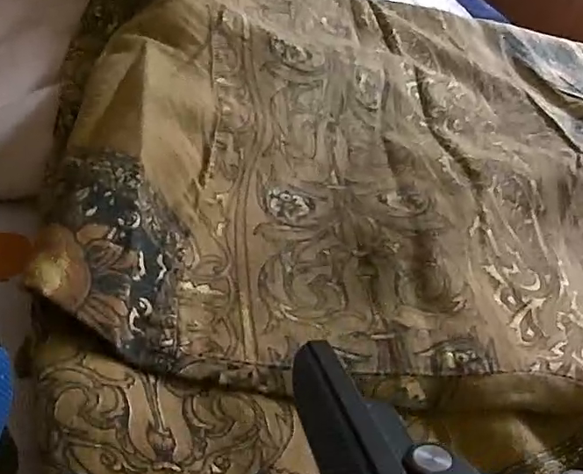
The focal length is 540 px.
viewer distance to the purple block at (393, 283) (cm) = No purple block in view.
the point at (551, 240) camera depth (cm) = 20.8
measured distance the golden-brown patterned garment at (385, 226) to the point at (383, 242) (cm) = 0.7
